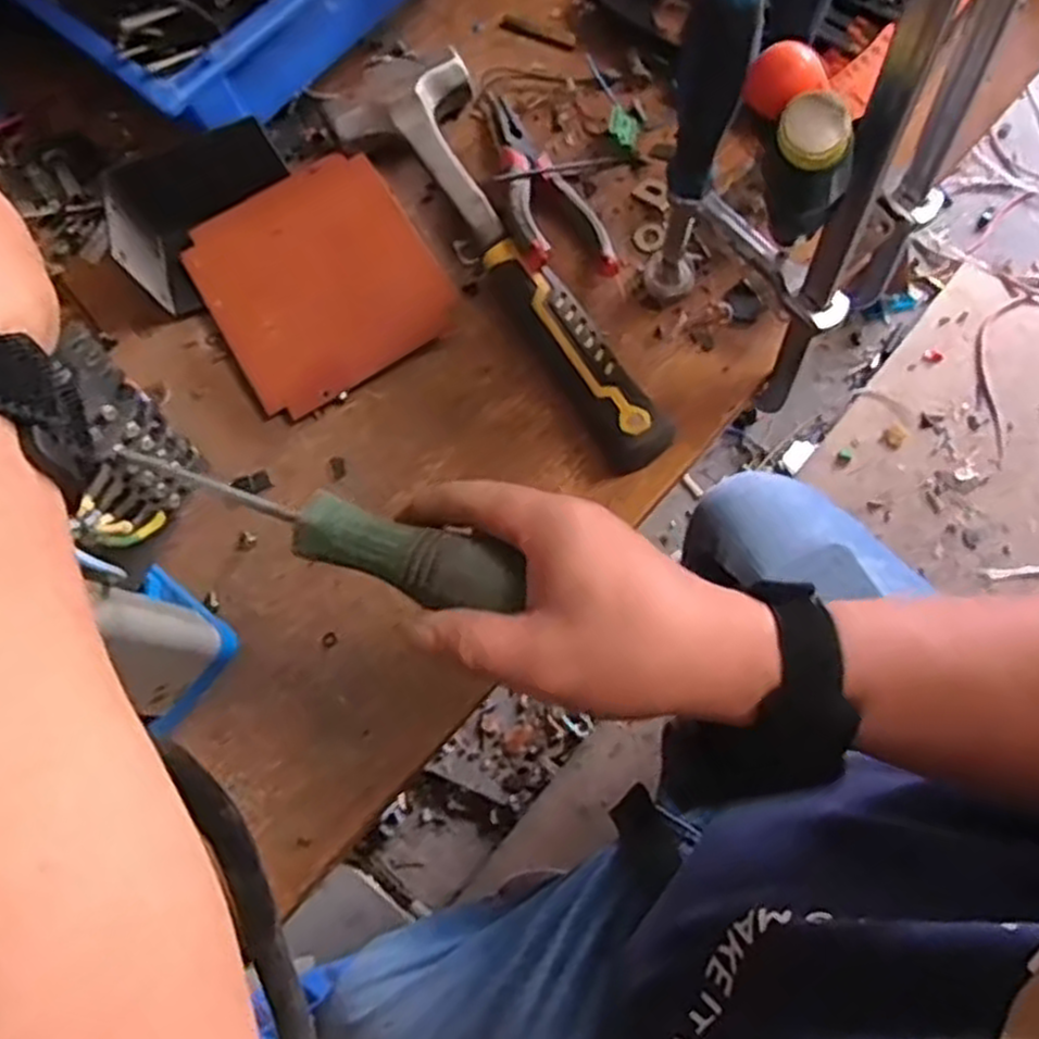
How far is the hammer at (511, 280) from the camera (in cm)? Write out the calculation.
Edges: (381, 59), (619, 475)
Physical size across the line of sight: about 27.6 cm
Size in pixels = sqrt((619 - 381)^2 + (475 - 59)^2) = 479 px
Focal length: about 830 px
Depth = focal length * physical size / size in pixels = 830 * 27.6 / 479 = 47.8 cm
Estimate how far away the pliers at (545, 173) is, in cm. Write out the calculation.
Edges: (485, 99), (618, 271)
Physical size across the line of sight: about 13.2 cm
Size in pixels = sqrt((618 - 485)^2 + (271 - 99)^2) = 217 px
Depth = focal length * physical size / size in pixels = 830 * 13.2 / 217 = 50.5 cm
